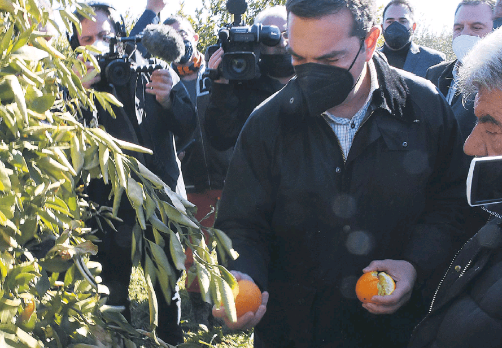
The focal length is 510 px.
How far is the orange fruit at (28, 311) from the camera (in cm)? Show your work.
Opposite edges: (34, 301), (23, 320)
Physical span ≈ 3.8 cm
Apparent span = √((34 − 23)² + (320 − 301)²) = 22 px
Distance = focal length × physical span / apparent span = 510 × 3.8 / 22 = 88.1 cm
